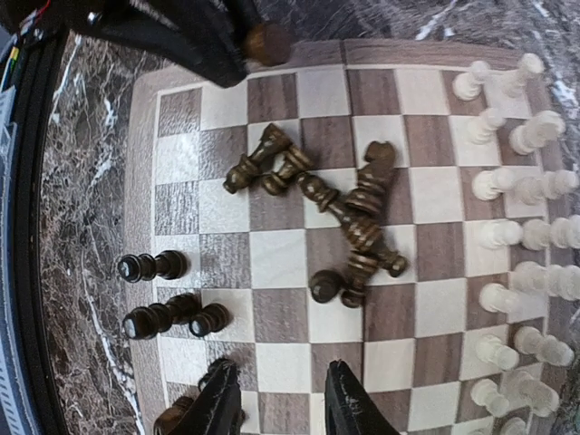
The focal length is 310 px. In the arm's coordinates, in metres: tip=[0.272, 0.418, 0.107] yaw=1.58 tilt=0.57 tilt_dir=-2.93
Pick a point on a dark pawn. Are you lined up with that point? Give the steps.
Dark pawn: pixel (212, 319)
Where the gripper would land: (298, 329)
Gap right in the image ≈ -0.043 m
Gap up in the image ≈ 0.007 m
Image right, in the arm's axes = (cos(yaw), sin(yaw)) = (cos(1.58), sin(1.58)) = (-0.009, 1.000)
Image up, in the arm's axes = (-sin(yaw), cos(yaw)) = (-1.000, -0.009)
Move = gap right * image right + gap up * image up = -0.043 * (-0.009, 1.000) + 0.007 * (-1.000, -0.009) = (-0.007, -0.043) m
Goal = tip + move = (0.272, 0.418) + (-0.007, -0.043) = (0.265, 0.375) m
Length of the move = sqrt((-0.007)^2 + (-0.043)^2) = 0.044 m
Lined up (within 0.02 m)? 0.044 >= 0.02, so no
